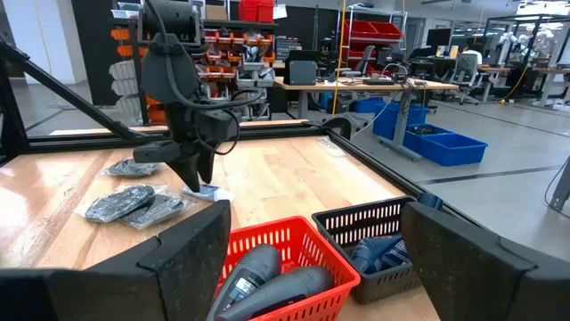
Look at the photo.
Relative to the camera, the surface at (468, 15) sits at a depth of 5.06 meters.
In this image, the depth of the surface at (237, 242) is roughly 0.30 meters.
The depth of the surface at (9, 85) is 0.57 meters.
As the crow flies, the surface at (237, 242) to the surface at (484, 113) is 6.00 meters.
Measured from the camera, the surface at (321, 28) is 4.85 meters away.
